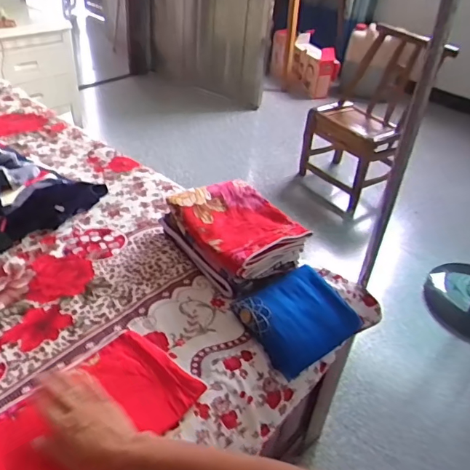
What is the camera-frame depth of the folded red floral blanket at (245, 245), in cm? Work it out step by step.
Edges: (191, 188), (277, 275)
Actual size across the view: about 21.6 cm
Size in the image = sqrt((277 - 191)^2 + (275 - 188)^2) = 122 px
Focal length: about 460 px
Distance = focal length * actual size / size in the image = 460 * 21.6 / 122 = 81.4 cm
